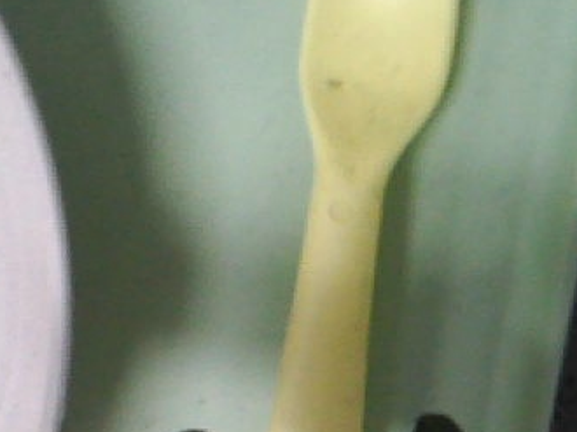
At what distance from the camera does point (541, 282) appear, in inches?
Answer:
About 5.6 in.
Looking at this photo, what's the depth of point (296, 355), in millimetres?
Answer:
About 150 mm.
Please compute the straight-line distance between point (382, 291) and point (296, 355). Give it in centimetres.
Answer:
About 1.9 cm apart.
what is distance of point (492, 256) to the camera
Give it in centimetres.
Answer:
The camera is 14.7 cm from point (492, 256).
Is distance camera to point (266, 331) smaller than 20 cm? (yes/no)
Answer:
yes
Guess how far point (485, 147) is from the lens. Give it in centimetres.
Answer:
The camera is 14.6 cm from point (485, 147).
